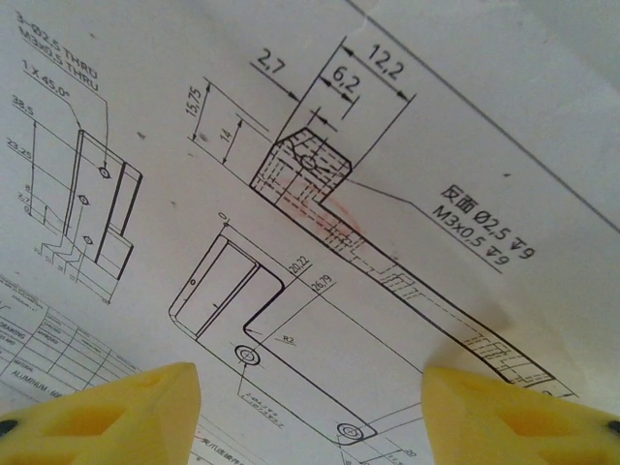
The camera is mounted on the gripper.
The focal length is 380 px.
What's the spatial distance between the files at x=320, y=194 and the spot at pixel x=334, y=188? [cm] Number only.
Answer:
0.3
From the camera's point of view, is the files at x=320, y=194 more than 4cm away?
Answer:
Yes.
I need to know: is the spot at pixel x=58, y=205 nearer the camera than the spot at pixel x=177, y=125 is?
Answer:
No.
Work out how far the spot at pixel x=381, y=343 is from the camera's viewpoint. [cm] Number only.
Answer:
9.2
